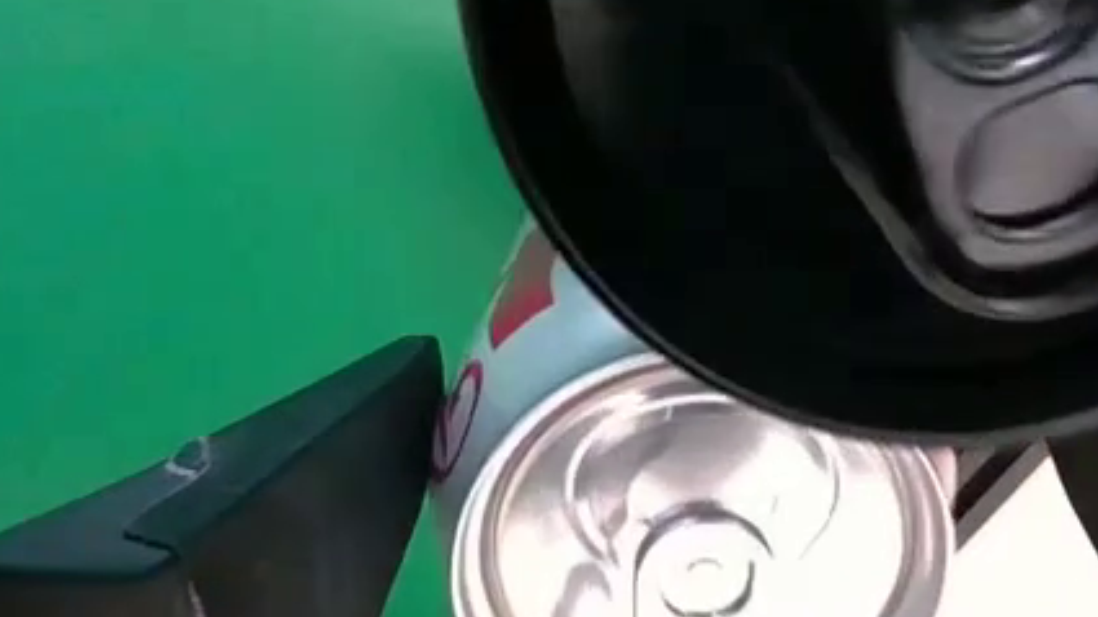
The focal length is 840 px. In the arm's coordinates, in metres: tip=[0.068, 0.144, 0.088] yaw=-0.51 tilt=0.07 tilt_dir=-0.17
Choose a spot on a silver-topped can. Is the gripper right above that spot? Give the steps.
Silver-topped can: at (698, 525)
Spot straight below the gripper: (756, 382)
Offset right in the picture ≈ -0.010 m
Offset up in the picture ≈ -0.005 m
Picture right, in the arm's axes = (cos(yaw), sin(yaw)) = (cos(-0.51), sin(-0.51)) = (0.873, -0.488)
Picture up, in the arm's axes = (-sin(yaw), cos(yaw)) = (0.488, 0.873)
Move = offset right × picture right + offset up × picture up = -0.010 × (0.873, -0.488) + (-0.005) × (0.488, 0.873) = (-0.011, 0.001) m
Goal = tip + move = (0.068, 0.144) + (-0.011, 0.001) = (0.057, 0.145) m
Length of the move = √((-0.011)² + 0.001²) = 0.011 m
Lined up (within 0.02 m)? 0.011 < 0.02, so yes
